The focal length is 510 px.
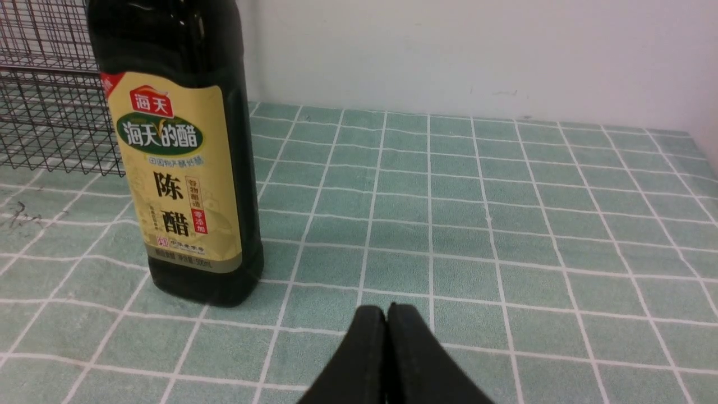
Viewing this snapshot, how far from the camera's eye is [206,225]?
0.282 meters

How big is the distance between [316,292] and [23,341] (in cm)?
17.1

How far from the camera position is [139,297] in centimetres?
32.8

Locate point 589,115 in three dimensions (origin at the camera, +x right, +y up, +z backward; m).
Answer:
(0.237, 0.103, -0.550)

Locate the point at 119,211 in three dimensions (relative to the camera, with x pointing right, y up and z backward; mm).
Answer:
(-195, 0, -399)

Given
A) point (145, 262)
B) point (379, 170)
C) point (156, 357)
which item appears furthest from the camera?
point (379, 170)

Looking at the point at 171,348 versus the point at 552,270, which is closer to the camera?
the point at 171,348

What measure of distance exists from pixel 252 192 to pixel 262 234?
95 mm

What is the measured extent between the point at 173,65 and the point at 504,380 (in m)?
0.236

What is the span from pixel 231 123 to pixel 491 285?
20.2cm

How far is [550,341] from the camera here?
1.024 ft

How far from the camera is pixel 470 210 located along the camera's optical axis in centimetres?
42.0

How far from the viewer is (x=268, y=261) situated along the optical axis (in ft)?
1.181

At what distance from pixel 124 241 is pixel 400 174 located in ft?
0.758

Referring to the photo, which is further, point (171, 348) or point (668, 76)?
point (668, 76)

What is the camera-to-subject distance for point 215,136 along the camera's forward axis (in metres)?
0.250

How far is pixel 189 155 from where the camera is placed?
0.835ft

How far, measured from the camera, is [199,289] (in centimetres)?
31.4

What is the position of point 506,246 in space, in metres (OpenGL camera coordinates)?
(0.103, -0.026, -0.384)

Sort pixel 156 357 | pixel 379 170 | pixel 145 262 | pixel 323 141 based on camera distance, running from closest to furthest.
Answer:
1. pixel 156 357
2. pixel 145 262
3. pixel 379 170
4. pixel 323 141

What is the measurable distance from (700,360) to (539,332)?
93 millimetres

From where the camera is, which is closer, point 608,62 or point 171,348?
point 171,348

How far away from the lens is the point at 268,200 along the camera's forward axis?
0.422m
